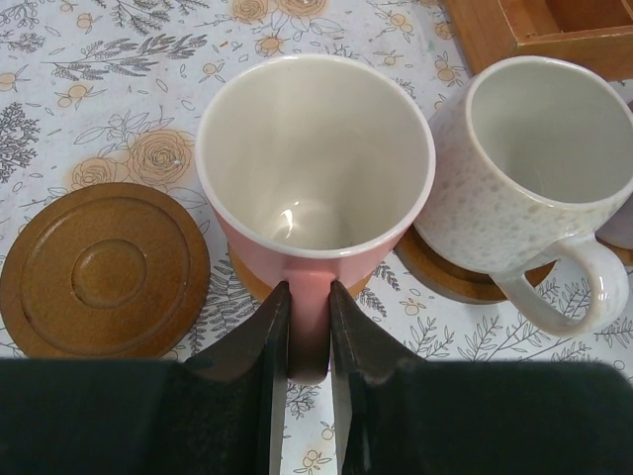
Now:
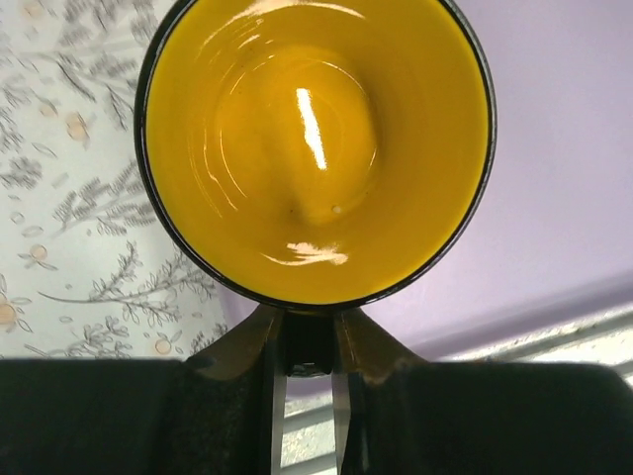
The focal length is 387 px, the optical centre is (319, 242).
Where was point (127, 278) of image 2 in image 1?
out of view
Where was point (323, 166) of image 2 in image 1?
out of view
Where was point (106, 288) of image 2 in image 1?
out of view
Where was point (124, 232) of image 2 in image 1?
out of view
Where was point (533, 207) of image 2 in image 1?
out of view
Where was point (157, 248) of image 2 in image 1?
out of view
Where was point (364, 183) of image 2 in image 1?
out of view
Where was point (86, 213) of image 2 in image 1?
out of view
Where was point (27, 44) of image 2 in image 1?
out of view
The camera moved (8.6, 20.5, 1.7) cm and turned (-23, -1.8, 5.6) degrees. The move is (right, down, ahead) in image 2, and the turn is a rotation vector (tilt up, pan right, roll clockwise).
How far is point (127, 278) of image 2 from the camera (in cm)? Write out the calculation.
In image 1: out of view, so can't triangulate
Estimated depth ≈ 22.2 cm
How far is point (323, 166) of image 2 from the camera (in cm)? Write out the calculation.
In image 1: out of view, so can't triangulate
Estimated depth ≈ 12.2 cm
